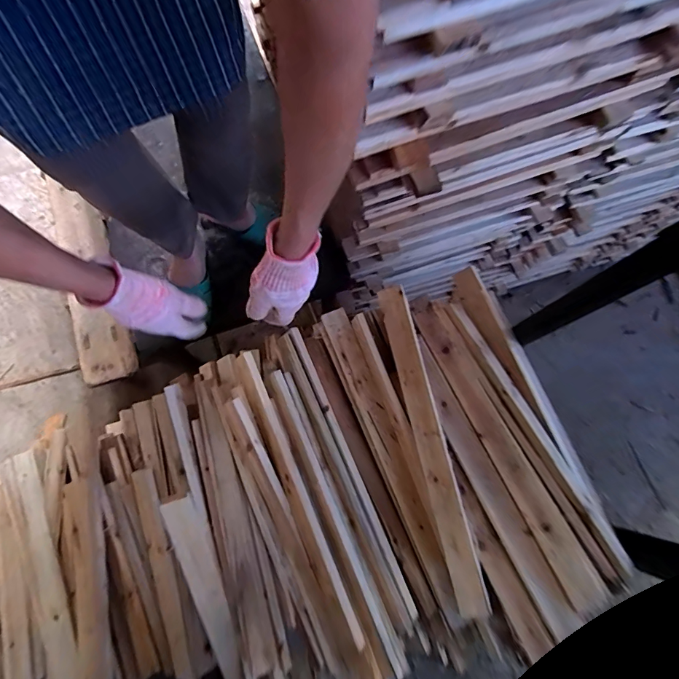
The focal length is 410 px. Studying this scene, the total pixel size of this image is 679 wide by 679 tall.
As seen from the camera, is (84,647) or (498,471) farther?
(84,647)

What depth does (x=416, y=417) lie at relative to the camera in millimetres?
633

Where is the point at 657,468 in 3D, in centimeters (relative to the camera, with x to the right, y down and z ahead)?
(112.4, 45.5, 145.4)

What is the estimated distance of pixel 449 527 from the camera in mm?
600

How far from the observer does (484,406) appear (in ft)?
2.087

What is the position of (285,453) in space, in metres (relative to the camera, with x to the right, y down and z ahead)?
(-0.088, 0.185, 0.667)

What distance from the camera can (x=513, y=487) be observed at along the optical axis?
0.598 metres

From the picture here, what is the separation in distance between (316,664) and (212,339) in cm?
104.7

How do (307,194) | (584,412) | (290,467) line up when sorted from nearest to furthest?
(307,194)
(290,467)
(584,412)

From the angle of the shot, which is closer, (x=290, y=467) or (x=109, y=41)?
(x=109, y=41)

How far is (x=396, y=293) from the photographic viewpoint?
0.665m

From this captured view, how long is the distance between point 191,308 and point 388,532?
1.522ft

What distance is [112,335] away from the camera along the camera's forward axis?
3.696 feet

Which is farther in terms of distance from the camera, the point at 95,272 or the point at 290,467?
the point at 290,467

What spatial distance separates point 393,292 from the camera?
665mm

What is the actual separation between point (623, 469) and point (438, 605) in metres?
1.166

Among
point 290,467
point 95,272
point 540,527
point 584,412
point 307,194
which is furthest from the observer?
point 584,412

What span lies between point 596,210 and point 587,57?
553 millimetres

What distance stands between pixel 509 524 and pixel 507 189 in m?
0.595

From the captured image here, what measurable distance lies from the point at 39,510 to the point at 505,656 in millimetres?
1437

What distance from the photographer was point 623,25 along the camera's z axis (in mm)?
480

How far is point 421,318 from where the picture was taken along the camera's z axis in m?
0.681

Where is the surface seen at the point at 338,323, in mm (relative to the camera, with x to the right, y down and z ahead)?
(-2, -27, 714)
